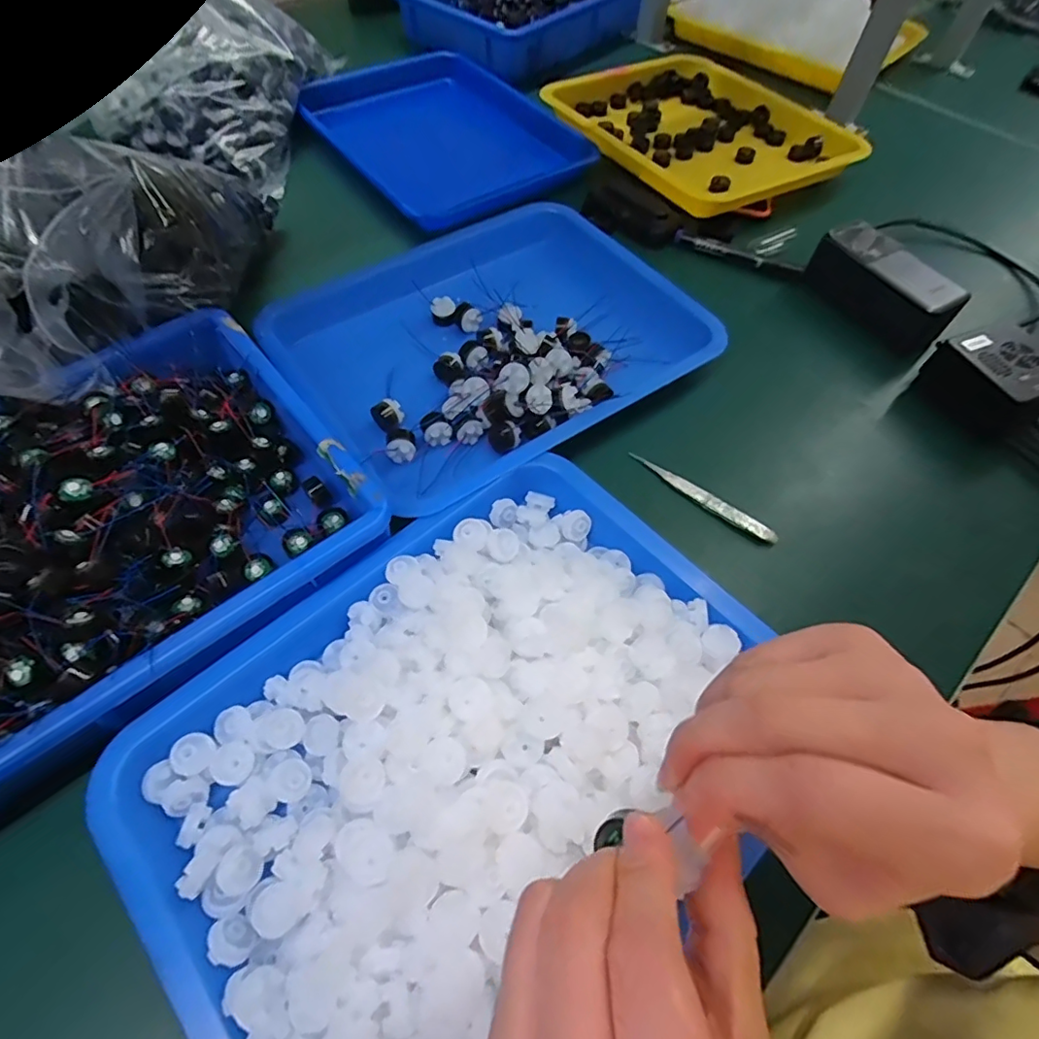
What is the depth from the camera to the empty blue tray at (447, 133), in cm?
64.0
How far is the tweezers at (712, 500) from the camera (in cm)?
40.7
